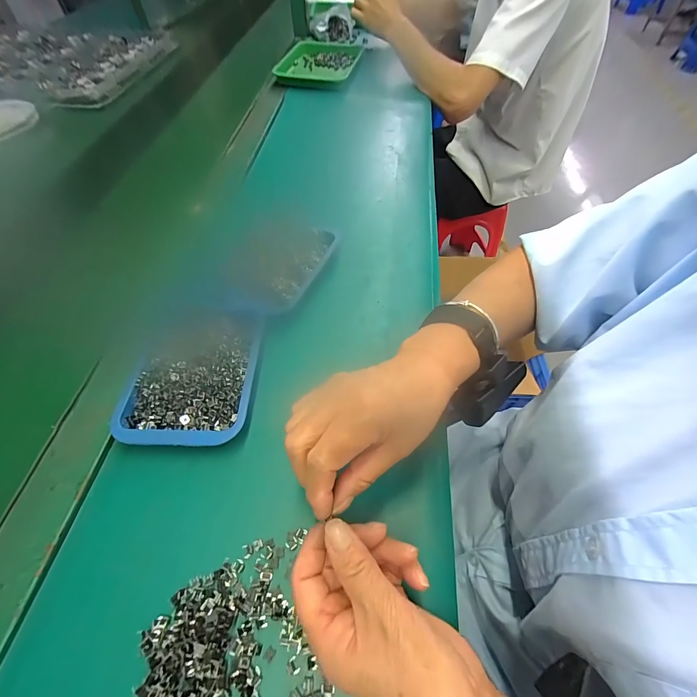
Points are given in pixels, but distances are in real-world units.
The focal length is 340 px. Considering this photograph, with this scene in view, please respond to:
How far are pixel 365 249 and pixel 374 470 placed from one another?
0.330m

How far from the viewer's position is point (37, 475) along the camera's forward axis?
11.30 inches

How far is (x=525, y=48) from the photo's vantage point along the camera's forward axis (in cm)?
66.1

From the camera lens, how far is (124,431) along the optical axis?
29.6cm

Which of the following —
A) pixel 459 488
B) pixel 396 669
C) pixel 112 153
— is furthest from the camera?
pixel 112 153

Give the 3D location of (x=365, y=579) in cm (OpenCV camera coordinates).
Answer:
(0.9, 12.7, 18.8)

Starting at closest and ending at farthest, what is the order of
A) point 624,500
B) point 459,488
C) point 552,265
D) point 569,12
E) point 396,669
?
point 396,669
point 624,500
point 552,265
point 459,488
point 569,12

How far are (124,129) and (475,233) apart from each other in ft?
3.983

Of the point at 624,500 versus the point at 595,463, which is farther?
the point at 595,463

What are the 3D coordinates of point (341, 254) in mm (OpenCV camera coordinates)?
(-9, -124, 454)

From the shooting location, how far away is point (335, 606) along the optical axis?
0.196 metres

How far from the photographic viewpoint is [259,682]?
22.0 centimetres

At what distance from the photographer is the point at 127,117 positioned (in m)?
0.754

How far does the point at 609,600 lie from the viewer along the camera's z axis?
17.7 cm

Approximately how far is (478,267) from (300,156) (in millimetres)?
628

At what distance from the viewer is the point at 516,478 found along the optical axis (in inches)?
11.42

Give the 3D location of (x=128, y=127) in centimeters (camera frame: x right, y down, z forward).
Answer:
(-48.7, -48.9, 75.7)

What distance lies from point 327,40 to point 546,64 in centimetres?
53.0

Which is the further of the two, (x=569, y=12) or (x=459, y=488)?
(x=569, y=12)

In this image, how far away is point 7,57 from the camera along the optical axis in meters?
0.812

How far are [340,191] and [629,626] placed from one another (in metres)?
0.998

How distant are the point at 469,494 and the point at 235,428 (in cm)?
27.4

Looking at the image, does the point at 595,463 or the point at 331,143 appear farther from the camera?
the point at 331,143
